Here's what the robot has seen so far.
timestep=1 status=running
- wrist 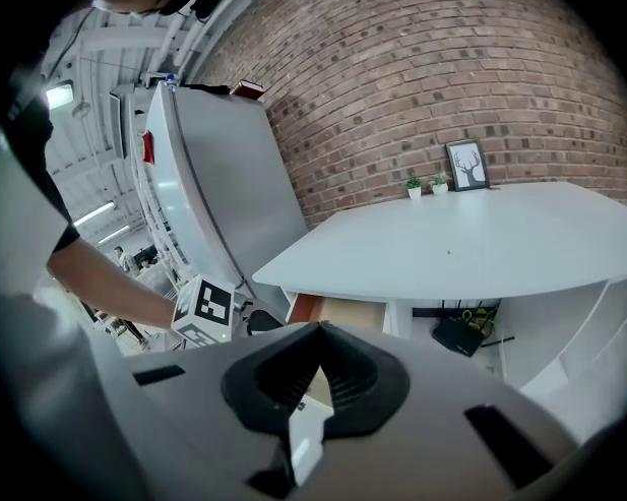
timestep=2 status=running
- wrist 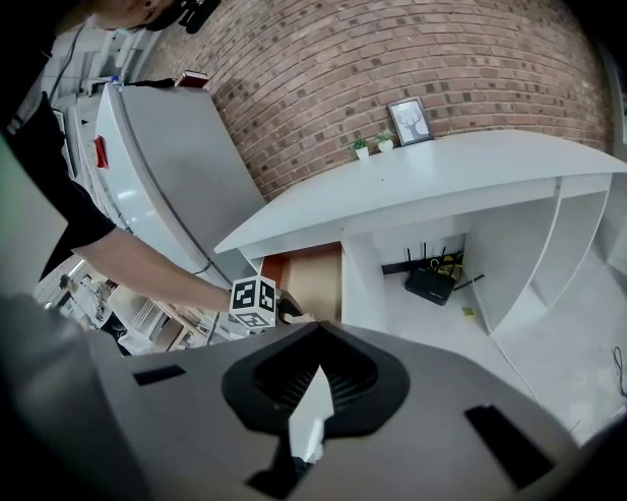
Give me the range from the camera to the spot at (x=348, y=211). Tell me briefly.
The scene depth at the spot at (x=348, y=211) is 8.6 inches.

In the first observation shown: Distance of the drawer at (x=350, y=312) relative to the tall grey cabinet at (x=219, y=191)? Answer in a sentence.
A string stretched from the tall grey cabinet at (x=219, y=191) to the drawer at (x=350, y=312) would measure 24.4 inches.

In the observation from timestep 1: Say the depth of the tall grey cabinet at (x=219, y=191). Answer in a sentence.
The distance between the camera and the tall grey cabinet at (x=219, y=191) comes out to 19.8 inches.

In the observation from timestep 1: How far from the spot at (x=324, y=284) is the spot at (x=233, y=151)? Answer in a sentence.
The straight-line distance between the spot at (x=233, y=151) and the spot at (x=324, y=284) is 25.5 inches.

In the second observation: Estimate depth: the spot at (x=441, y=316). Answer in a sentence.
The z-distance from the camera to the spot at (x=441, y=316) is 25.2 inches.

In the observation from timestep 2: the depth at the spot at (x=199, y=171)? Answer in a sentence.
From where the picture was taken, the spot at (x=199, y=171) is about 20.7 inches away.

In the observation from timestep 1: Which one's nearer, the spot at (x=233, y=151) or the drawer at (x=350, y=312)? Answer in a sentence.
The nearer to the camera, of the spot at (x=233, y=151) and the drawer at (x=350, y=312), is the drawer at (x=350, y=312).

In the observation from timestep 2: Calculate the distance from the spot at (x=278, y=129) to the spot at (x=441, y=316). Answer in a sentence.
The spot at (x=278, y=129) and the spot at (x=441, y=316) sit about 51.6 inches from each other.

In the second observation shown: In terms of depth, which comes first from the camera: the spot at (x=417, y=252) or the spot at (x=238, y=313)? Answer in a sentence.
Between the spot at (x=417, y=252) and the spot at (x=238, y=313), the one more in the foreground is the spot at (x=238, y=313).

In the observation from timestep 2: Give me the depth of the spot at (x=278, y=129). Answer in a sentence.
Judging by eye, the spot at (x=278, y=129) is 26.5 inches from the camera.

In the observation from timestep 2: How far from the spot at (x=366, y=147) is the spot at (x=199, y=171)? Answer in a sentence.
Measured point to point, the spot at (x=199, y=171) and the spot at (x=366, y=147) are 28.4 inches apart.

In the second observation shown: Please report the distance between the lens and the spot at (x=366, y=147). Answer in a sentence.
In camera coordinates, the spot at (x=366, y=147) has a depth of 22.6 inches.

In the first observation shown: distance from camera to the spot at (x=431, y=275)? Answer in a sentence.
Seen from the camera, the spot at (x=431, y=275) lies at a depth of 7.4 inches.

